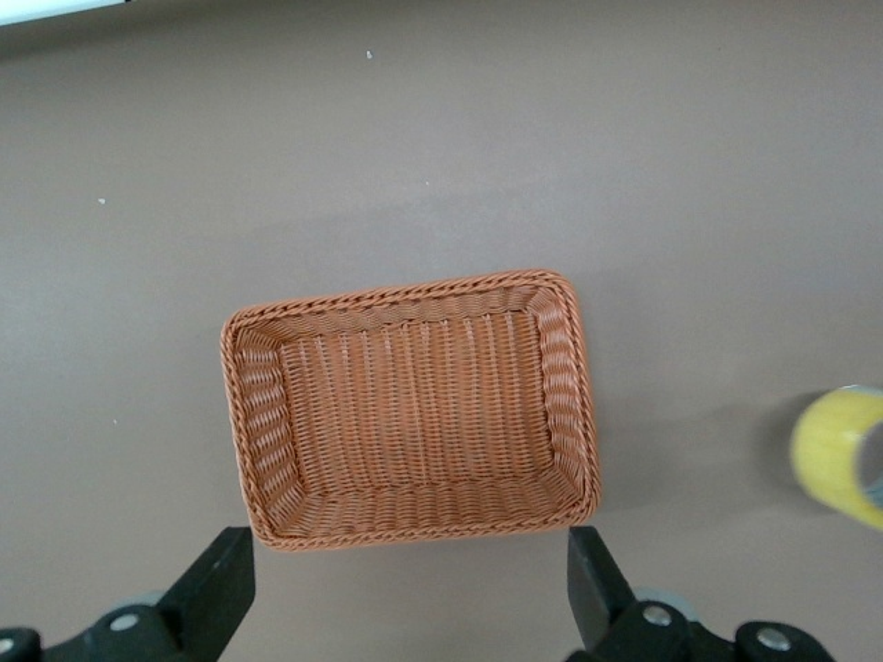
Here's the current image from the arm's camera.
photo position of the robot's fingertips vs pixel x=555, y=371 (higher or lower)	lower
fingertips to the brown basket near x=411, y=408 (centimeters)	39.0
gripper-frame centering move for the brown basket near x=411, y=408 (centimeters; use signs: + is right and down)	(-2.5, 4.6)
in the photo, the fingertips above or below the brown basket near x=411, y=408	below
